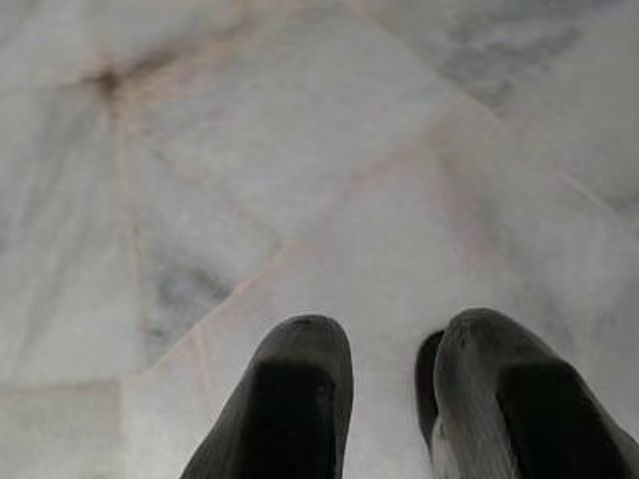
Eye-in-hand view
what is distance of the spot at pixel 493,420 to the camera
6.8 cm.
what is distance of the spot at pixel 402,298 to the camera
66.0 cm.
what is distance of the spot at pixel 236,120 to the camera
70.9 cm.
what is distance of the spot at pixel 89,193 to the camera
72.7 cm.
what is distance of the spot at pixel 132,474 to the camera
68.2 cm.
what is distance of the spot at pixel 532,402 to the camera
6.7 cm.
